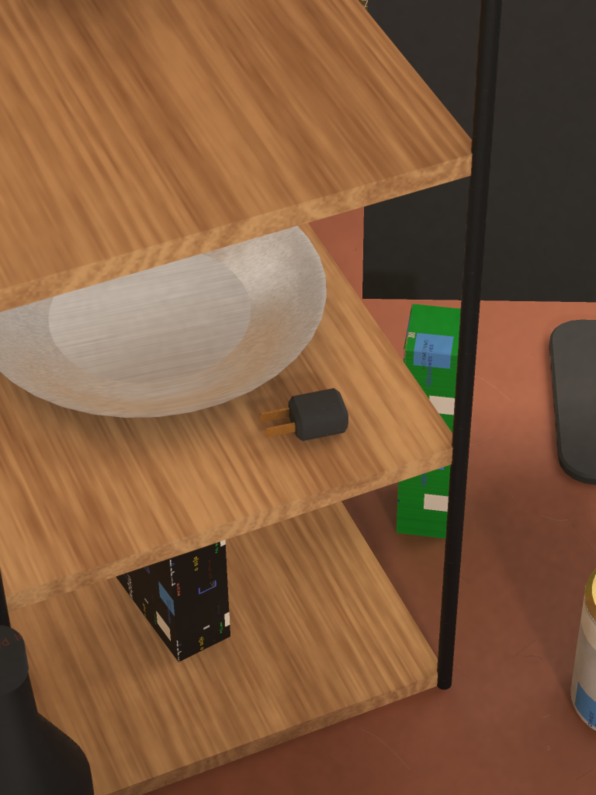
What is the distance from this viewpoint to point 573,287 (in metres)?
1.422

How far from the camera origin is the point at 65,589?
110.4 centimetres

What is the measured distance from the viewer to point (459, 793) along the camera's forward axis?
4.153 feet

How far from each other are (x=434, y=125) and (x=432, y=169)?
33 mm

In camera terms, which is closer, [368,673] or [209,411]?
[209,411]

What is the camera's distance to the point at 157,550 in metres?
1.114

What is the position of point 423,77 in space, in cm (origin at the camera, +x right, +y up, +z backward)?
(8.2, 20.9, -129.7)

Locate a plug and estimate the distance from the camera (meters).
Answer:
(310, 415), 1.156 meters

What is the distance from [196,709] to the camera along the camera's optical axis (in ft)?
4.253

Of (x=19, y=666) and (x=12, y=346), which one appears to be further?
(x=12, y=346)

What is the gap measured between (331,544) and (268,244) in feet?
0.788

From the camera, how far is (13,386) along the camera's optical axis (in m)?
1.202

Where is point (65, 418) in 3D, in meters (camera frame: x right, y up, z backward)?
(-0.138, -0.012, -1.182)

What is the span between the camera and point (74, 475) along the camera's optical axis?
115.0 cm

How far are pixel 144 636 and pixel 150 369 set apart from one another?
0.731 ft

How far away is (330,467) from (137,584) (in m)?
0.237

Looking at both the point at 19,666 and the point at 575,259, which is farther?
the point at 575,259

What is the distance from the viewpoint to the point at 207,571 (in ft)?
4.193
